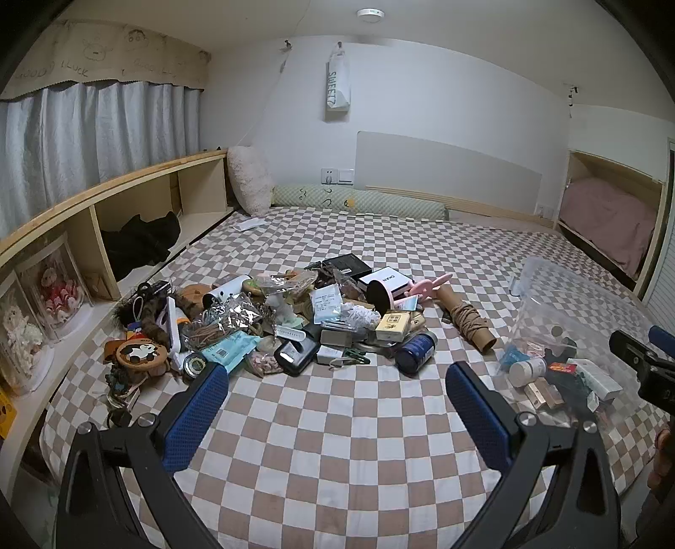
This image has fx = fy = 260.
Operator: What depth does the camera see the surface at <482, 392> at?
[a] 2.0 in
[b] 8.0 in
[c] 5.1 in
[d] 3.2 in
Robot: [d]
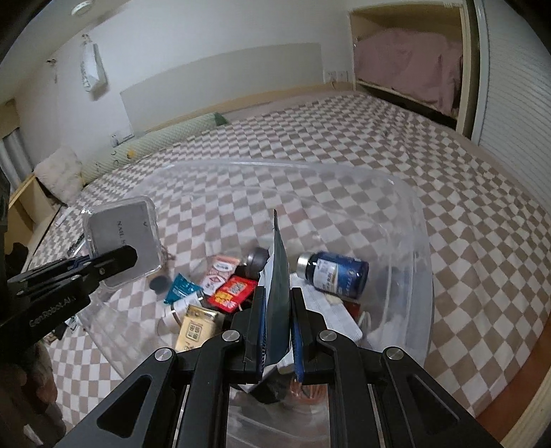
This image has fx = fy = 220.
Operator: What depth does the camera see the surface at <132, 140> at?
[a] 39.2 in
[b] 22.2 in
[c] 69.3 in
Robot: [a]
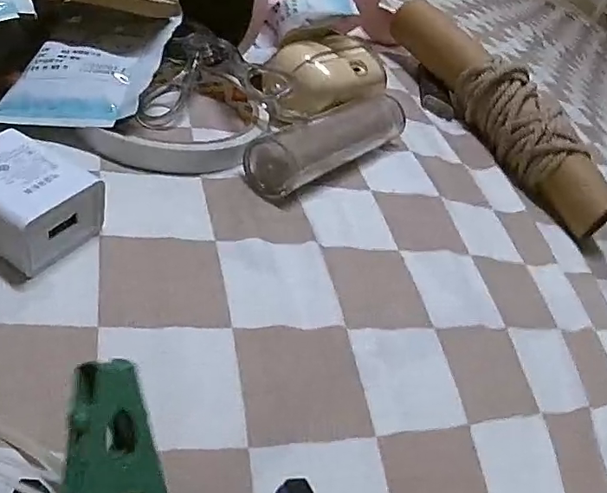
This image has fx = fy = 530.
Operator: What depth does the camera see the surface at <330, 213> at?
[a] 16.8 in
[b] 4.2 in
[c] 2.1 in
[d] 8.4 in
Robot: [d]
